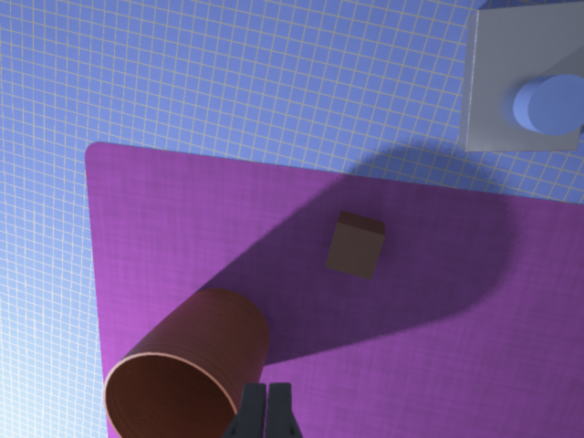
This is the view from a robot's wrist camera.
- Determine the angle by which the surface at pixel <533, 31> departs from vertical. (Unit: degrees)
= 90
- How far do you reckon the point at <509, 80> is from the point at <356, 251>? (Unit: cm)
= 14.0
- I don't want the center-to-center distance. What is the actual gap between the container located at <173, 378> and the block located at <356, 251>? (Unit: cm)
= 8.1
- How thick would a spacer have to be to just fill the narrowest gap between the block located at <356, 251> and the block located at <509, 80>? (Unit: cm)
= 7.3
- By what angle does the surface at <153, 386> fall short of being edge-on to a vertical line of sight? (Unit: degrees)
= 4
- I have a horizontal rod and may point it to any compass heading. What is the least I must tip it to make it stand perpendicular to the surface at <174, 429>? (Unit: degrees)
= 3
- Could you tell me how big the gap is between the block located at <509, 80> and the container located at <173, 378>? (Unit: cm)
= 20.2
